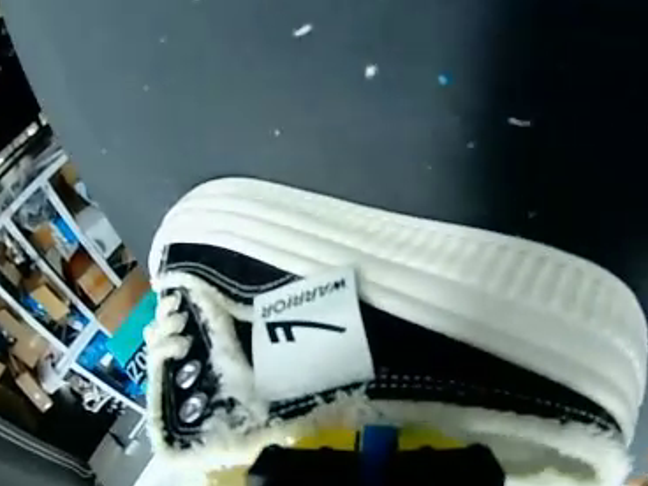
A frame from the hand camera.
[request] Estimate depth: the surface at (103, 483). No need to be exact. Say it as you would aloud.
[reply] Three hundred forty-two centimetres.
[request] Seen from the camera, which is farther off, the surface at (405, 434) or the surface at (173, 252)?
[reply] The surface at (173, 252).
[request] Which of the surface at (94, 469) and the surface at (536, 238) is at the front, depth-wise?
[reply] The surface at (536, 238).
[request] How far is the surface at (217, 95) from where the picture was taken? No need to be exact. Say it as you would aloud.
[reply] Thirteen centimetres.
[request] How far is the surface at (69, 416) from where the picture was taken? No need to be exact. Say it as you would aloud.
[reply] Three hundred thirty-three centimetres.
